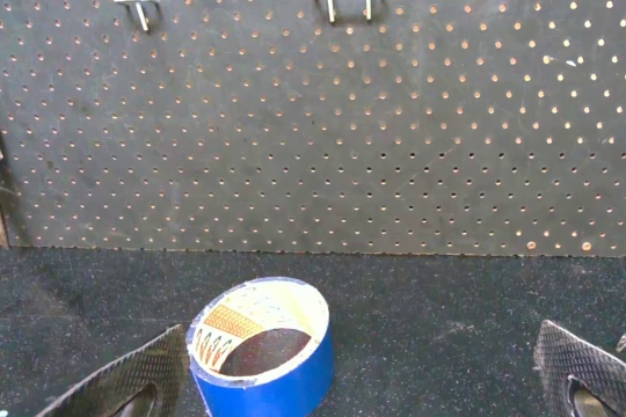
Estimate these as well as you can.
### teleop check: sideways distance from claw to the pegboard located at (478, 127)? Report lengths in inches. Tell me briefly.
Around 3.7 inches right.

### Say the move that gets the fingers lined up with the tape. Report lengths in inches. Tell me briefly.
That's 3.2 inches left and 6.1 inches down.

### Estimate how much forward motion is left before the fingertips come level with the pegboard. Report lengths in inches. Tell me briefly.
Looks like 9.7 inches.

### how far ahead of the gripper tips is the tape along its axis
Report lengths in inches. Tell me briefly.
Something like 5.3 inches.

